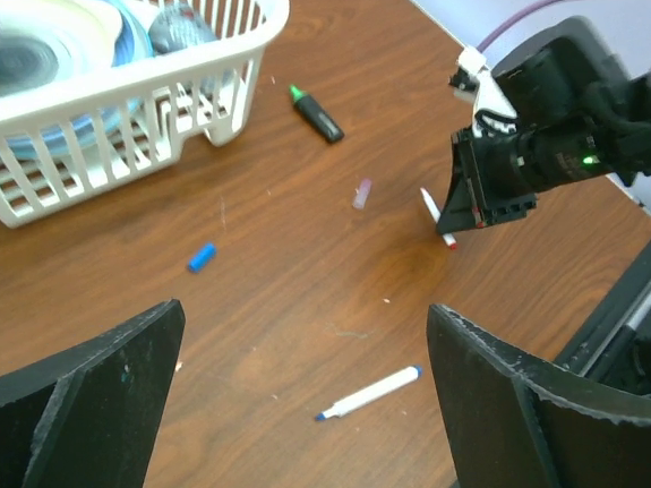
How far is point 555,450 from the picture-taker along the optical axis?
68 mm

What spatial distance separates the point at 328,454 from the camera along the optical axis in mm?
377

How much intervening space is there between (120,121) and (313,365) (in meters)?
0.274

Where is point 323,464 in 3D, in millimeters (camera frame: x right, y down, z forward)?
(-2, 186, 372)

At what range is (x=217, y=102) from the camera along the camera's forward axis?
1.373 feet

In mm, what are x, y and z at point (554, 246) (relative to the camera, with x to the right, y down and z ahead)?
(294, 3, 562)

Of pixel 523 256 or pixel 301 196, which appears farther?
pixel 523 256

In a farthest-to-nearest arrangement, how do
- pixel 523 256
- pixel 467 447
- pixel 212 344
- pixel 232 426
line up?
1. pixel 523 256
2. pixel 212 344
3. pixel 232 426
4. pixel 467 447

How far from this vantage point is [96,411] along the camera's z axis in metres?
0.093

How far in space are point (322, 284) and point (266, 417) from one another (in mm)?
138

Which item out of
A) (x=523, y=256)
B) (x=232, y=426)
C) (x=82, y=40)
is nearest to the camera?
(x=232, y=426)

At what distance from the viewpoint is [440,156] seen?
0.590m

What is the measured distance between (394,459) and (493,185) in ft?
0.866

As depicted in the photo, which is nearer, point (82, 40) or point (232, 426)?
point (232, 426)

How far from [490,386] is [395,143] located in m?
0.517

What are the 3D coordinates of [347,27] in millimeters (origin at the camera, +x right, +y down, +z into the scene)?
(34, -337, 682)

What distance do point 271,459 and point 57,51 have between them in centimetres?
43.1

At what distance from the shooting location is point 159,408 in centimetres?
12.7

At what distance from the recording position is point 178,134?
16.96 inches

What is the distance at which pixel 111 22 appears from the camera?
43.7 cm

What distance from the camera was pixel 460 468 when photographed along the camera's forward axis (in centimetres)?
11.3

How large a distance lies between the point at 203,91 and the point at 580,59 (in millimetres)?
325

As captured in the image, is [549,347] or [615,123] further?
[549,347]
